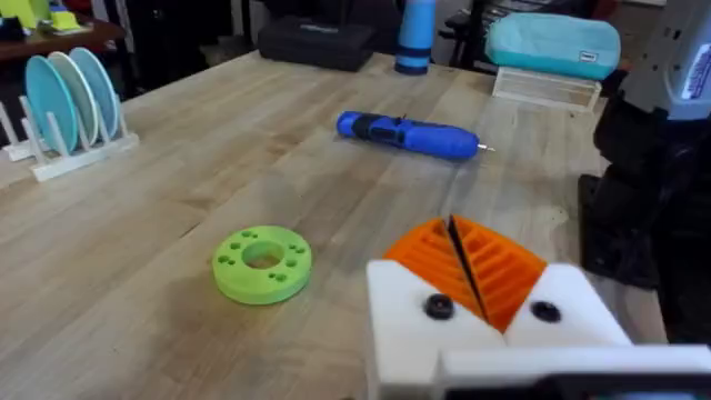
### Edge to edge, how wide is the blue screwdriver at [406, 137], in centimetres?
I'd say 4.2 centimetres.

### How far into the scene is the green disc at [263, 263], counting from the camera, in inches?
About 15.1 inches.

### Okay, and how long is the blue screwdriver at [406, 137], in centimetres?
around 20.3 centimetres

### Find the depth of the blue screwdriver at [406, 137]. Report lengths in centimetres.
The depth is 57.2 centimetres.

